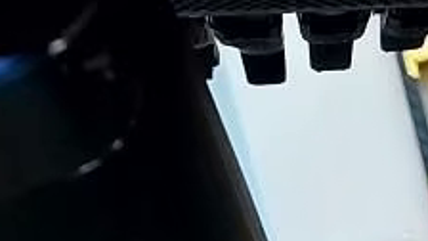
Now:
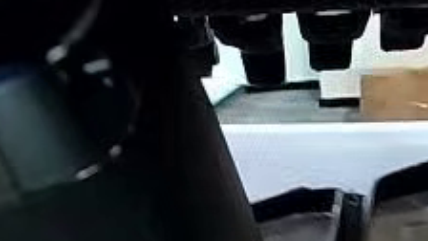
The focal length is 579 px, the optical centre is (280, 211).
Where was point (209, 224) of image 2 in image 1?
on the gripper
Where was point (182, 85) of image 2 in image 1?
on the gripper
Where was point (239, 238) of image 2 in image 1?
on the gripper
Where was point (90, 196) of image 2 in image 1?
on the gripper
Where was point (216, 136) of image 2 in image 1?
on the gripper
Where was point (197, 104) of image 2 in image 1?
on the gripper
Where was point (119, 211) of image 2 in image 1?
on the gripper
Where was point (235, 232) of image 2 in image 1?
on the gripper
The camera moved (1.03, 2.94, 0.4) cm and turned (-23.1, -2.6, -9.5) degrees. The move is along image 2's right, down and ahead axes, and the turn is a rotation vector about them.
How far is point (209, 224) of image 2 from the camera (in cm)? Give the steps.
Match in image 1: it moves with the camera, so can't triangulate
Estimated depth ≈ 6.5 cm
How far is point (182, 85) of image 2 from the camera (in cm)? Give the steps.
Match in image 1: it moves with the camera, so can't triangulate
Estimated depth ≈ 6.3 cm
